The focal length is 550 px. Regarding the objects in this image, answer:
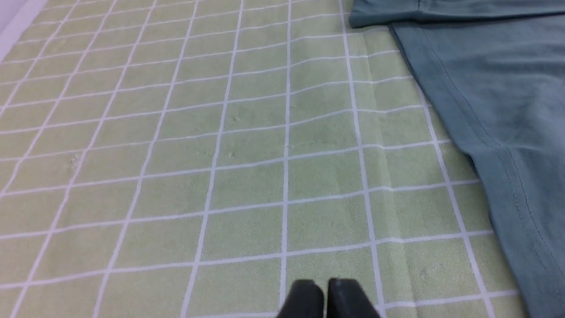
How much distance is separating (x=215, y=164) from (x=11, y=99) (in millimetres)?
215

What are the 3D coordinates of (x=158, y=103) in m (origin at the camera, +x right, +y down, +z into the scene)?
(-0.092, -0.041, 0.416)

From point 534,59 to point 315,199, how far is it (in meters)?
0.188

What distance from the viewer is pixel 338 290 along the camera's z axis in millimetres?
106

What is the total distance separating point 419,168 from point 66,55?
1.143ft

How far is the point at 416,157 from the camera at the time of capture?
12.52 inches

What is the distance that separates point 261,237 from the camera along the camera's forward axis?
0.293 meters

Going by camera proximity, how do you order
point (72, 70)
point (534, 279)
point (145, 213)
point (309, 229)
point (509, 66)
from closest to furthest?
1. point (534, 279)
2. point (309, 229)
3. point (145, 213)
4. point (509, 66)
5. point (72, 70)

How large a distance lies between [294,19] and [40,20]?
0.275 meters

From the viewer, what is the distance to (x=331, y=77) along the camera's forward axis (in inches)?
15.72

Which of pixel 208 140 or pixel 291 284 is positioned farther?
pixel 208 140

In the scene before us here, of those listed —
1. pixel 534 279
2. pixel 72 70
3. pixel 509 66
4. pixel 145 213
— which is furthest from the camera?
pixel 72 70

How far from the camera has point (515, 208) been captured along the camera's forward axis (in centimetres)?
27.4

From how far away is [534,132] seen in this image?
0.313 m

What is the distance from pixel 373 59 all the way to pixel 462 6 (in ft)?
0.315

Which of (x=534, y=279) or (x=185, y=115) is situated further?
(x=185, y=115)

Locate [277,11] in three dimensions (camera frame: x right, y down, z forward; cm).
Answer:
(-0.5, -13.3, 50.0)

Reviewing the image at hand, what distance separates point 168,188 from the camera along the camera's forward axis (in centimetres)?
33.9

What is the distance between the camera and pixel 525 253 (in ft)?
0.829

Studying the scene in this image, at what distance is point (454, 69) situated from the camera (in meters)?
0.379

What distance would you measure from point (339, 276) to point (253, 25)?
28.9 cm

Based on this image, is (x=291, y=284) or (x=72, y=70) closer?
(x=291, y=284)

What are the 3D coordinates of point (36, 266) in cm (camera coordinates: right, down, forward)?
(-13.5, 5.9, 30.8)
